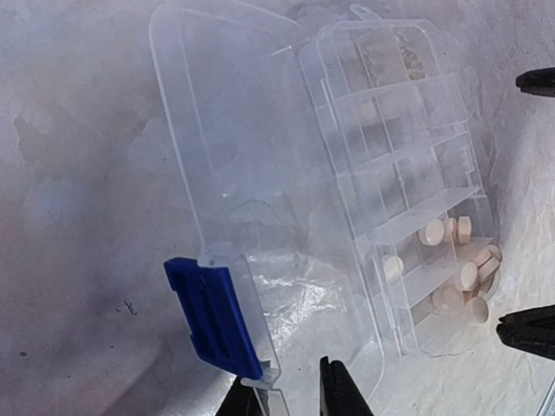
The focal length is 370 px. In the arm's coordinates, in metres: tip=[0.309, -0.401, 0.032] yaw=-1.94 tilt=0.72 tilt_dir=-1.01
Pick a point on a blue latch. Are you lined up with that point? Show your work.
Blue latch: pixel (206, 291)
Spot straight below the gripper: (262, 354)
Offset right in the image ≈ -0.029 m
Offset up in the image ≈ 0.030 m
Image right, in the arm's axes = (cos(yaw), sin(yaw)) = (cos(-1.94), sin(-1.94)) = (-0.361, -0.933)
Image up, in the arm's axes = (-sin(yaw), cos(yaw)) = (0.933, -0.361)
Move = offset right × image right + offset up × image up = -0.029 × (-0.361, -0.933) + 0.030 × (0.933, -0.361) = (0.038, 0.016) m
Target = tip + move = (0.309, -0.401) + (0.038, 0.016) = (0.347, -0.385) m
Distance to move = √(0.038² + 0.016²) = 0.041 m
Lined up (within 0.02 m)? 0.041 ≥ 0.02, so no
